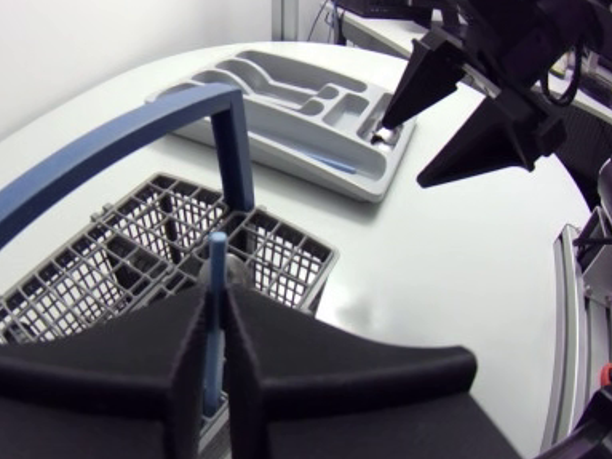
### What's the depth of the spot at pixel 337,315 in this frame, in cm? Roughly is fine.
roughly 32 cm

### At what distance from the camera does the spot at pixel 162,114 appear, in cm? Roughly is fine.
roughly 13 cm

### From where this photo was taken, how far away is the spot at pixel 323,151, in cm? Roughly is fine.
roughly 49 cm

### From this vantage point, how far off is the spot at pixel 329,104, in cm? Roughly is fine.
roughly 51 cm

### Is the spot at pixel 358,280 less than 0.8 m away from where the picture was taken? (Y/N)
Y

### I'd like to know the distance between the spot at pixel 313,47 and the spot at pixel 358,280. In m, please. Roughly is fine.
roughly 0.71 m

